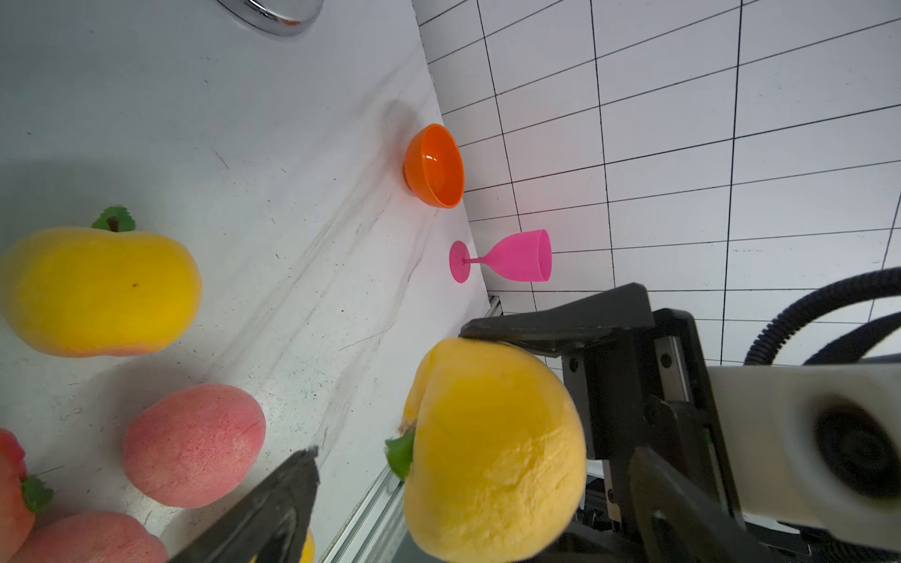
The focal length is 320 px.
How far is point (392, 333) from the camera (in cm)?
44.1
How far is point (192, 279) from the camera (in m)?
0.198
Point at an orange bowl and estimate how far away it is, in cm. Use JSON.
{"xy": [434, 165], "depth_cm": 49.4}
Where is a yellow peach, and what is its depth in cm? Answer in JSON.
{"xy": [493, 449], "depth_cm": 9.5}
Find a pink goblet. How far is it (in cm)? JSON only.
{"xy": [517, 255], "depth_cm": 50.4}
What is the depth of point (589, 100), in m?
0.491
